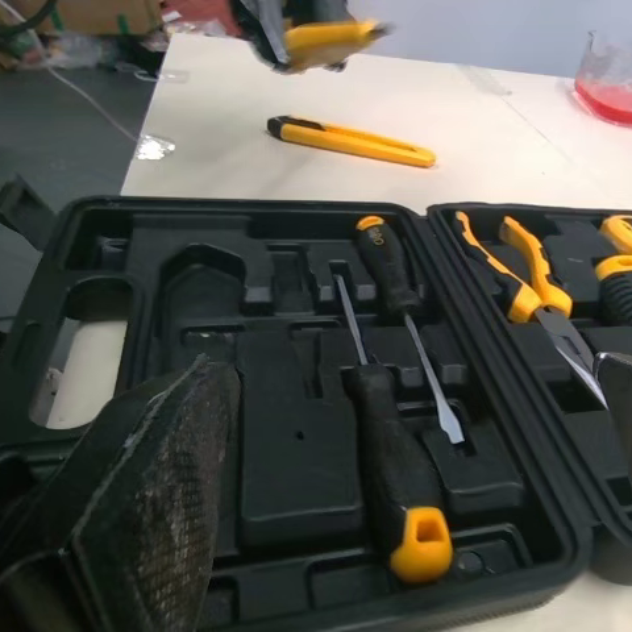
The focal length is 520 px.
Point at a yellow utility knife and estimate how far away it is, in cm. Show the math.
Position in the image: (348, 141)
Edge pixels: (267, 124), (435, 158)
Apparent size = sqrt((435 - 267)**2 + (158 - 124)**2) = 171 px
Actual size ~ 14.5 cm
Distance from the camera = focal length * actual size / apparent size = 520 * 14.5 / 171 = 44.1 cm
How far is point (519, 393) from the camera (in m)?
0.212
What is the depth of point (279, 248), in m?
0.294
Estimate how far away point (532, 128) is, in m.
0.570
